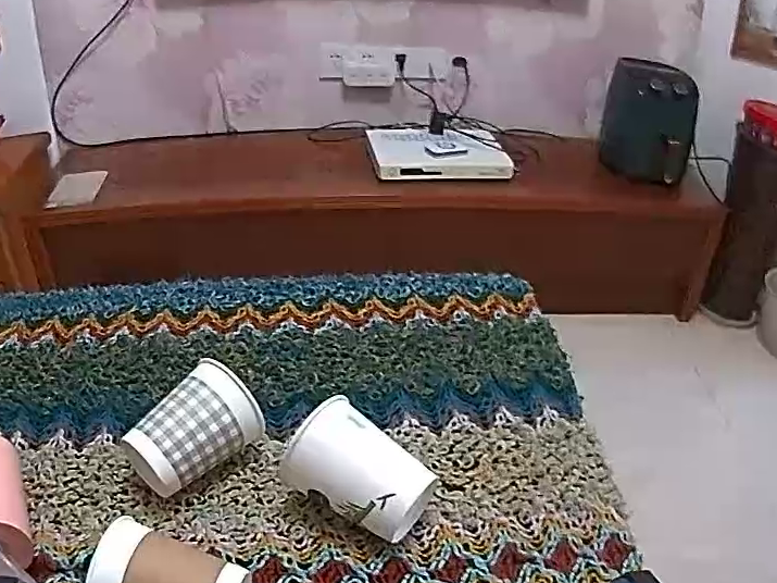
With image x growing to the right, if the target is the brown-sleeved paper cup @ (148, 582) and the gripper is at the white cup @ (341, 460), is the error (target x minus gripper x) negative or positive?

negative

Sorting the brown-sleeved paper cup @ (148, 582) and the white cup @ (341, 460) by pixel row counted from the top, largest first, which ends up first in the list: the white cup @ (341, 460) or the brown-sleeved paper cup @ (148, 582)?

the brown-sleeved paper cup

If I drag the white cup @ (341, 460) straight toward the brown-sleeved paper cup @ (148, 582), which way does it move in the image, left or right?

left

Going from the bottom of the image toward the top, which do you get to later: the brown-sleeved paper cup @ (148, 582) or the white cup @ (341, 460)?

the white cup

